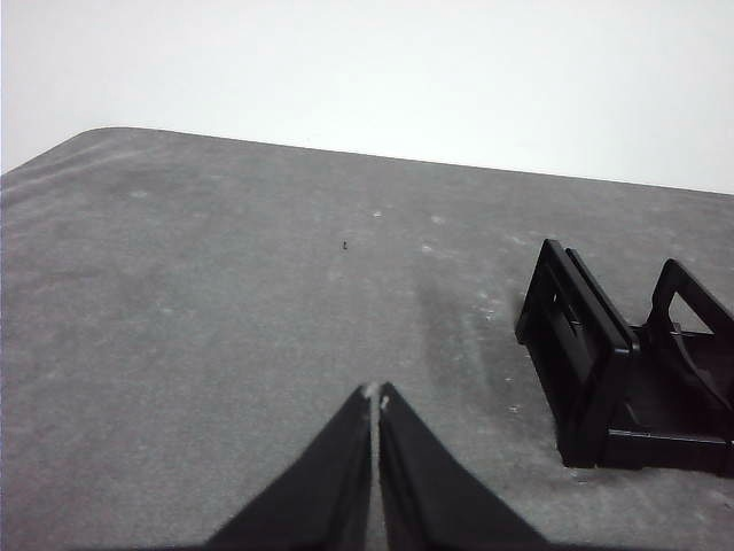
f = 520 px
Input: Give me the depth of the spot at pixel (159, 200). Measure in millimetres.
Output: Estimated at 517 millimetres.
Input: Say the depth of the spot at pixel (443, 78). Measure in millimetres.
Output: Close to 659 millimetres.
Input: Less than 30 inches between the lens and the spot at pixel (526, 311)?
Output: yes
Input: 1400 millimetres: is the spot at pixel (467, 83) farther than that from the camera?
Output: no
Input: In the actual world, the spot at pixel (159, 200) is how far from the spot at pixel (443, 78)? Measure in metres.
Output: About 0.374 metres, straight-line.
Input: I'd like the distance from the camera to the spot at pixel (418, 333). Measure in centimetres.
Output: Maybe 36.7 centimetres.
